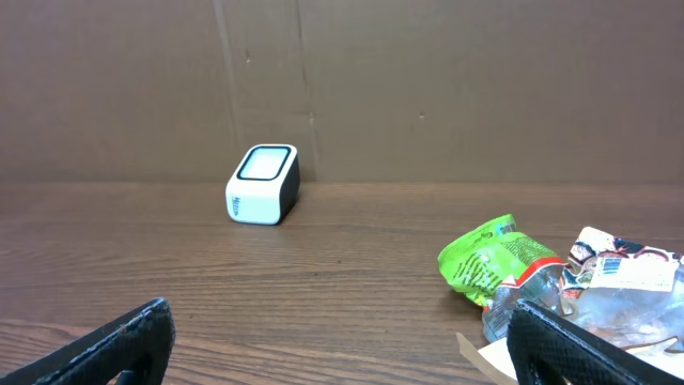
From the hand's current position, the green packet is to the right.
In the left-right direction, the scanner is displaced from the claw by 11 cm left.
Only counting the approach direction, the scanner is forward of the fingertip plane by 40 cm.
